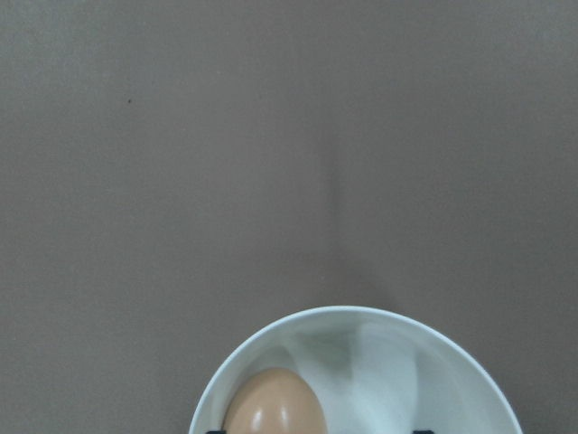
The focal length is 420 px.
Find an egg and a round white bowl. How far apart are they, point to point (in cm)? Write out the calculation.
Egg: pixel (275, 402), depth ≈ 16.4 cm
Round white bowl: pixel (384, 374), depth ≈ 17.9 cm
Offset across the image ≈ 4.6 cm
Depth offset = 17.9 - 16.4 = 1.5 cm
Straight-line distance = sqrt(offset across the image^2 + depth offset^2) = sqrt(4.6^2 + 1.5^2) = 4.8 cm
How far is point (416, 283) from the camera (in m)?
0.19
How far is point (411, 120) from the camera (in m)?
0.20
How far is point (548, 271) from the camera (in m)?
0.18
